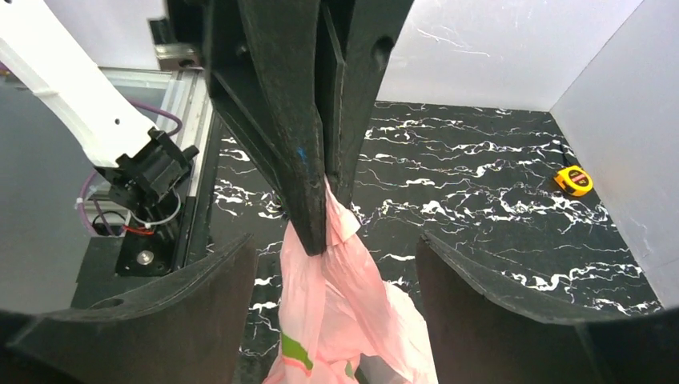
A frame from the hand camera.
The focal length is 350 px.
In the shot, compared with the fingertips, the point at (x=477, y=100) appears higher.
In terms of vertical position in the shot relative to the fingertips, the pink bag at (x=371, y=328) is further down.
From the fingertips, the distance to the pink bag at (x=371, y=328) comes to 4.4 centimeters.
